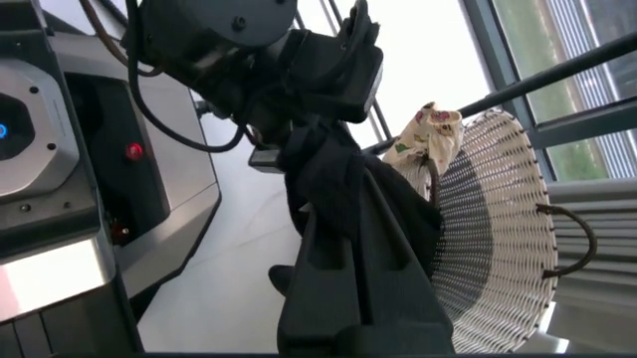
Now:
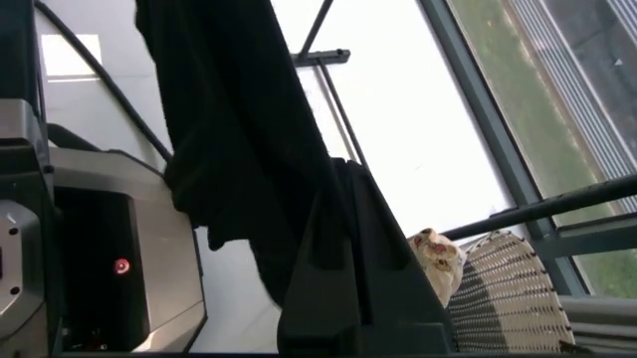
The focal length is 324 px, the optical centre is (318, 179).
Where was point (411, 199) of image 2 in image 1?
[402, 97]
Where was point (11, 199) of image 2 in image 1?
[20, 59]
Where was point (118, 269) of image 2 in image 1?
[132, 154]
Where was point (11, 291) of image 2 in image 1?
[48, 147]
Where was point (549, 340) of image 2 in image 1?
[527, 205]
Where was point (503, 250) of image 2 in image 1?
[493, 130]
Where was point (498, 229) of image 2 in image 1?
[492, 106]
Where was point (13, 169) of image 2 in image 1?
[13, 25]
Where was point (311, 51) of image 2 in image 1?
out of view
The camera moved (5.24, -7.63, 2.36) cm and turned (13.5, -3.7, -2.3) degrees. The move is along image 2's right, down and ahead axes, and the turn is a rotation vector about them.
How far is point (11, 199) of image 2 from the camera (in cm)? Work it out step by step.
Same point in image 1: (20, 59)
Lens distortion: too large to triangulate
Depth ~ 34.5 cm
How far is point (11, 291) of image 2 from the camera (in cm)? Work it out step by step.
Same point in image 1: (48, 147)
Lens distortion: too large to triangulate
Depth ~ 31.3 cm
